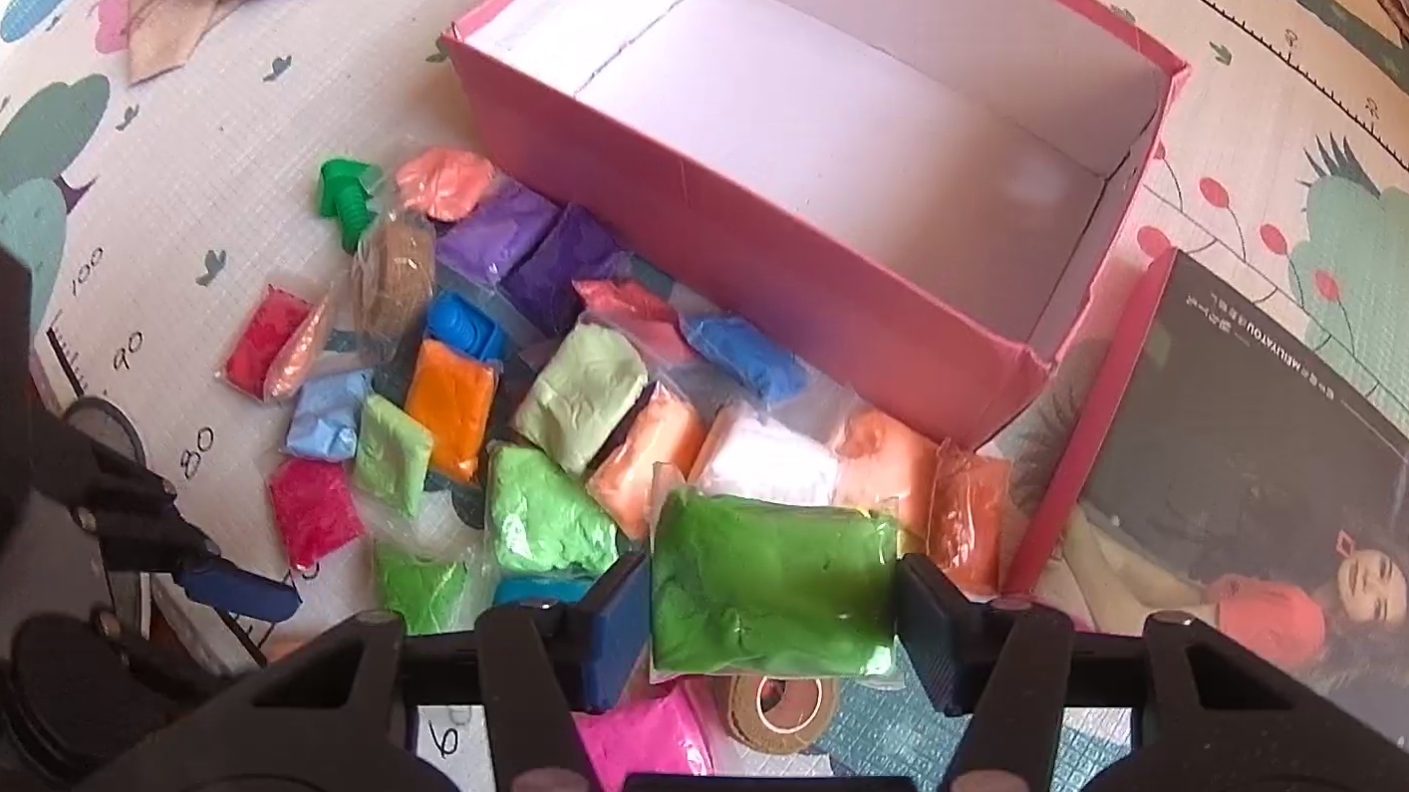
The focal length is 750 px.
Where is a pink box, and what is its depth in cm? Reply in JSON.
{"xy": [858, 122], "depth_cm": 39.7}
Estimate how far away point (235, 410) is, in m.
0.32
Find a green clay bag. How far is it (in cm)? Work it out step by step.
Pixel: (769, 590)
Edge pixels: (771, 674), (777, 504)
Size in pixels = √((777 − 771)² + (674 − 504)²) = 170 px
Real size ≈ 3.3 cm
Depth = focal length × real size ÷ size in pixels = 750 × 3.3 ÷ 170 = 14.6 cm
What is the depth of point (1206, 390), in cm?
32.2
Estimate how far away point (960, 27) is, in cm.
36.8
